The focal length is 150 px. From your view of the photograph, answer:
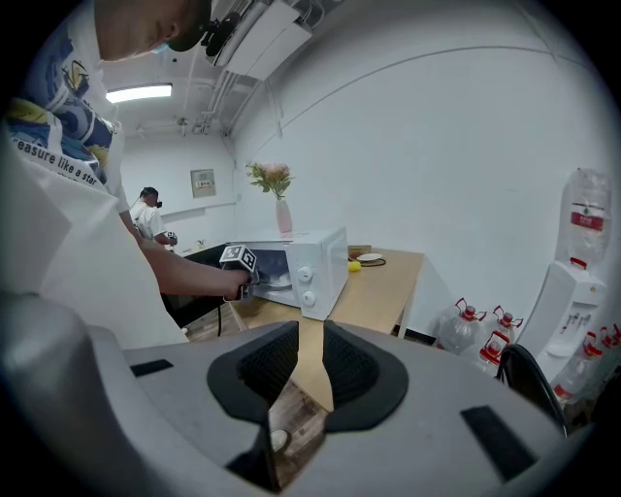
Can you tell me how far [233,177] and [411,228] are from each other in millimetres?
3318

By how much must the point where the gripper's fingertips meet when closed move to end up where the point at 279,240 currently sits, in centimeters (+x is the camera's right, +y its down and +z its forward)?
(-8.5, -8.1, 32.2)

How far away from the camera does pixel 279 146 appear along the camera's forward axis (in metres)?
1.549

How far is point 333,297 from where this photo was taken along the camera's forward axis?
0.459 meters

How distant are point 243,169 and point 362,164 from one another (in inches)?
92.51

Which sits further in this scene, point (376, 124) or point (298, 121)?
point (298, 121)

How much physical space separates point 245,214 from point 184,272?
8.740ft

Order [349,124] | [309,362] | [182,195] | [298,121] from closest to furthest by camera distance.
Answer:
1. [309,362]
2. [349,124]
3. [298,121]
4. [182,195]

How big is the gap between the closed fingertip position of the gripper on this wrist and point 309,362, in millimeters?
280

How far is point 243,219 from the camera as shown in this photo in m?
2.804

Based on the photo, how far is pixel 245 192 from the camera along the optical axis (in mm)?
2479

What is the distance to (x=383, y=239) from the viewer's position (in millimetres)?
992

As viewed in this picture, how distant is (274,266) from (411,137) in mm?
1162

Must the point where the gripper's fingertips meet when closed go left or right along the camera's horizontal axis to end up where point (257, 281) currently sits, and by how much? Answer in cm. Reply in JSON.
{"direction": "left", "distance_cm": 16.1}

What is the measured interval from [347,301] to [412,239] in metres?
0.685

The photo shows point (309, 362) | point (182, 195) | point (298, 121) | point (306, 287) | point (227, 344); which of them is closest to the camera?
point (227, 344)

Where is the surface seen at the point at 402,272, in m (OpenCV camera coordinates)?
(0.445, 0.110, 0.644)

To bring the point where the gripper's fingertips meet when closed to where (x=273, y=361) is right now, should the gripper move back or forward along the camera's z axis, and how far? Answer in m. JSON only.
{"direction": "back", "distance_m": 0.030}

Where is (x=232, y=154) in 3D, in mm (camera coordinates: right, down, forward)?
(-1677, -2033, 2591)

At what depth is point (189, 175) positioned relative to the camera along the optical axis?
212.5 centimetres

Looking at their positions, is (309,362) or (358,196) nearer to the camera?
(309,362)

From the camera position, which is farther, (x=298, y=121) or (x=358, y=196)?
(x=298, y=121)

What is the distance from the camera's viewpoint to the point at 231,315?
1.551 meters

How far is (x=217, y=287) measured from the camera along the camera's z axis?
32.2 centimetres

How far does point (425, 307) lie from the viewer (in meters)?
0.857

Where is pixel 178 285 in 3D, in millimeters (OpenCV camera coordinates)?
(-291, 79, 252)

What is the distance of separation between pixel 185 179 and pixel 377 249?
3.303 metres
